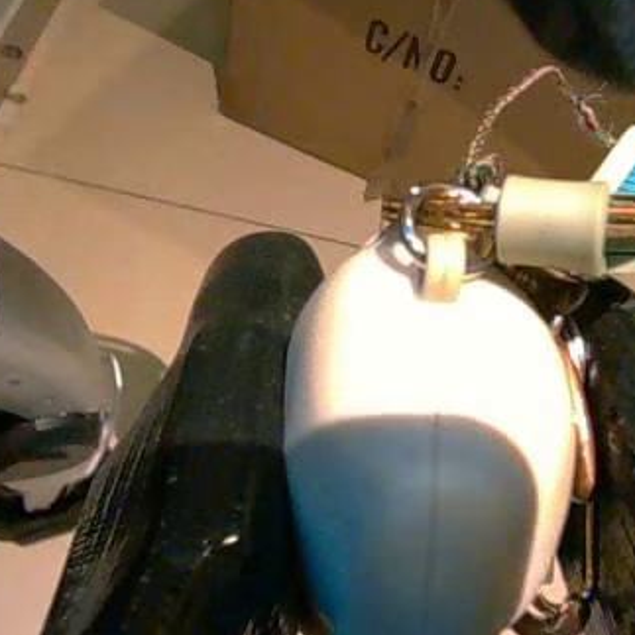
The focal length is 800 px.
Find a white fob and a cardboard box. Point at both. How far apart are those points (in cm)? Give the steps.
White fob: pixel (431, 443), depth ≈ 6.2 cm
Cardboard box: pixel (374, 48), depth ≈ 89.3 cm
Offset across the image ≈ 20.8 cm
Depth offset = 89.3 - 6.2 = 83.1 cm
Straight-line distance = √(offset across the image² + depth offset²) = √(20.8² + 83.1²) = 85.7 cm
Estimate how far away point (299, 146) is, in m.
1.08
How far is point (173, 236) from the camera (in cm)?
96.1
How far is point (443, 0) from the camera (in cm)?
79.9
